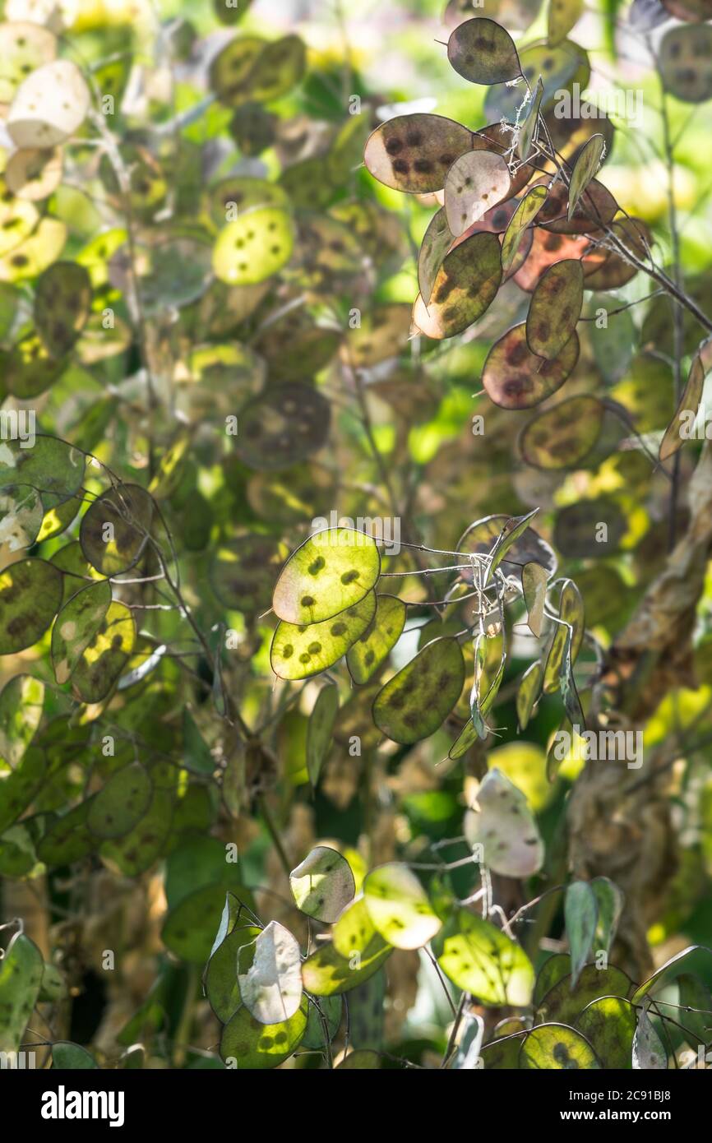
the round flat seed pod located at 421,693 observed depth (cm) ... 62.2
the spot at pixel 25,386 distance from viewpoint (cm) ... 79.5
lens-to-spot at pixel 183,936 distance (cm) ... 74.2
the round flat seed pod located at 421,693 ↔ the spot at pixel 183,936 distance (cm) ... 19.7
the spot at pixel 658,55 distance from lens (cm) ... 82.7
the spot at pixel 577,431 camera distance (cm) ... 74.0
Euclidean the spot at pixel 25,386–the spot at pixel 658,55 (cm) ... 35.6
